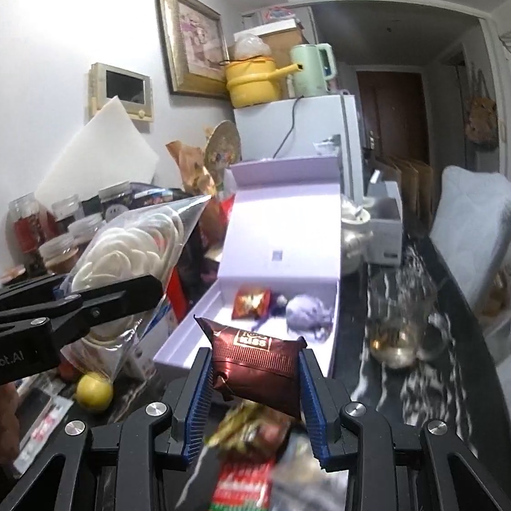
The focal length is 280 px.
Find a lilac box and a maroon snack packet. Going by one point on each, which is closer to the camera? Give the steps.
Lilac box: pixel (283, 235), depth: about 50.4 cm
Maroon snack packet: pixel (255, 366), depth: about 10.8 cm
Compare the depths: 10.8 < 50.4
Closer: maroon snack packet
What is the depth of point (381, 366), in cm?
34.2
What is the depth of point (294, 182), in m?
0.545
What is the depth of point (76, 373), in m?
0.376
